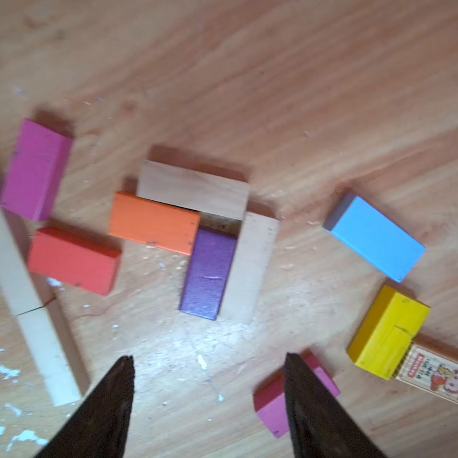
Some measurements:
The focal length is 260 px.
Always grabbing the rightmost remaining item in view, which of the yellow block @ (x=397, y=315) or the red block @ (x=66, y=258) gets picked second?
the red block
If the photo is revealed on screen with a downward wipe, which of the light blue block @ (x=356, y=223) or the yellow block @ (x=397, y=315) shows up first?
the light blue block
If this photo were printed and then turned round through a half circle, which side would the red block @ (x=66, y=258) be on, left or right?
right
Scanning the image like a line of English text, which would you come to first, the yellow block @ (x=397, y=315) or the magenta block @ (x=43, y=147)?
the magenta block
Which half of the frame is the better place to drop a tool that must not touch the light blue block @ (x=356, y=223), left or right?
left
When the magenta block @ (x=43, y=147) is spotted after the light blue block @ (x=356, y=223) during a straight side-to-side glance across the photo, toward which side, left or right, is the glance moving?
left
